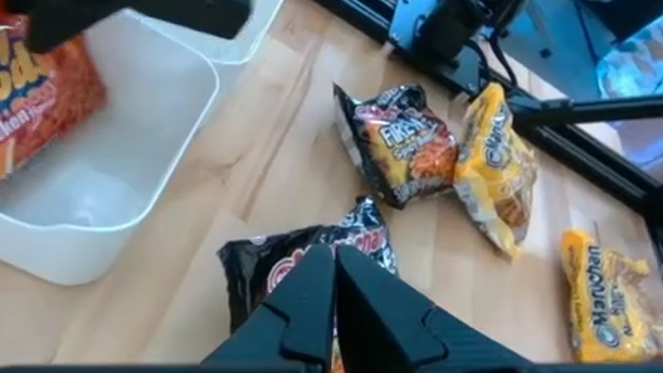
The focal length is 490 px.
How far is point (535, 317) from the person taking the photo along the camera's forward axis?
44.9 centimetres

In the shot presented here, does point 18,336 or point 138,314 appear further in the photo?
point 138,314

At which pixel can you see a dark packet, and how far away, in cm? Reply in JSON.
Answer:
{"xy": [257, 266], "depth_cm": 25.4}

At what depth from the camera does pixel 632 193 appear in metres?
0.679

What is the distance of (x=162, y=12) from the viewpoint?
0.161 meters

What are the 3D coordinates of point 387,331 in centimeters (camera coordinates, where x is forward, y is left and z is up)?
(6.8, -0.8, -2.0)

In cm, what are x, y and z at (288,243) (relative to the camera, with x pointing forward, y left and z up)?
(26.8, 2.4, -3.2)

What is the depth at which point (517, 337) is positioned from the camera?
42.1 centimetres

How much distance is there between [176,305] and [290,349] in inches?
9.54

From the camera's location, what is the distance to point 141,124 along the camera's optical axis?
328 millimetres

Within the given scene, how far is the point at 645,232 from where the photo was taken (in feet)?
2.192

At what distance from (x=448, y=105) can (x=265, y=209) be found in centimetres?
31.7

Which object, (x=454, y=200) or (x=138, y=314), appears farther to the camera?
(x=454, y=200)

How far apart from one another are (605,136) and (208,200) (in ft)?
2.132

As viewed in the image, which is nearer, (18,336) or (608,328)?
(18,336)

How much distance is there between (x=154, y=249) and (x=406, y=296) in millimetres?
247

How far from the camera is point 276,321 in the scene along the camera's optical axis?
0.226ft

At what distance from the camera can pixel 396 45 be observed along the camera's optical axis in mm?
572
